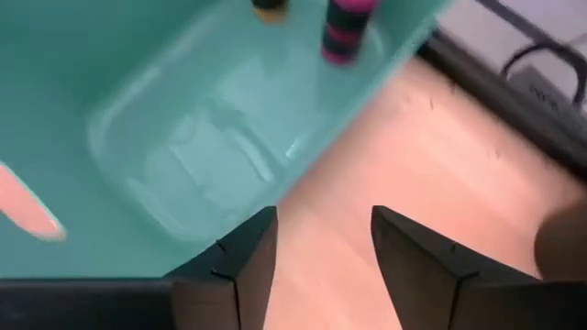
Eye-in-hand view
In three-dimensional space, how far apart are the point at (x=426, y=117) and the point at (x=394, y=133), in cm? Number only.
3.1
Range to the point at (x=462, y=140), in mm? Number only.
235
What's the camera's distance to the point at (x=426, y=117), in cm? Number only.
24.0
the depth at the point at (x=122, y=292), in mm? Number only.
35
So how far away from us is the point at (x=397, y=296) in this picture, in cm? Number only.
8.5
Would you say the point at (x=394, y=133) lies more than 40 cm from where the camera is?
no
